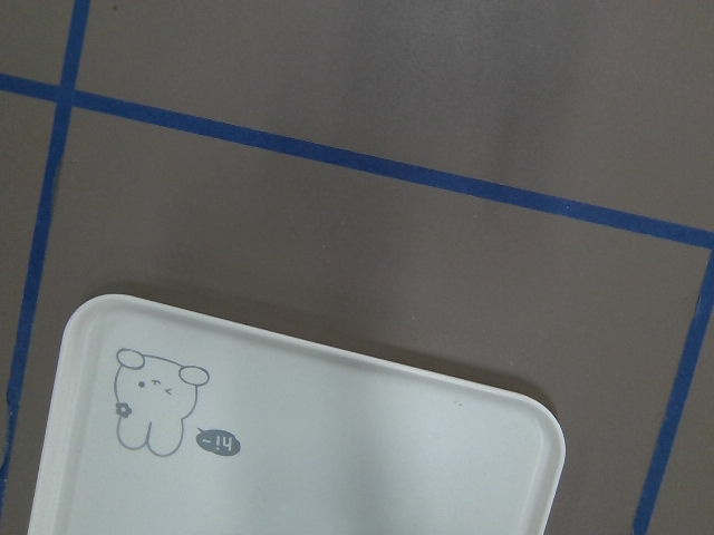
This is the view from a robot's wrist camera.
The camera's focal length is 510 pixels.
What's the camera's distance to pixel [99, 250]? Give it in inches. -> 12.7 in
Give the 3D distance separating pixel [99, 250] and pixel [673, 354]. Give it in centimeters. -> 35.9 cm
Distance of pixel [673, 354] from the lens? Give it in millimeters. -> 311 mm
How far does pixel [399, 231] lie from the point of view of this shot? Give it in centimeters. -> 31.3 cm
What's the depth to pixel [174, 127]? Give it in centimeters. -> 31.4 cm
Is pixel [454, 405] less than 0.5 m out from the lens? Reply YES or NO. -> YES
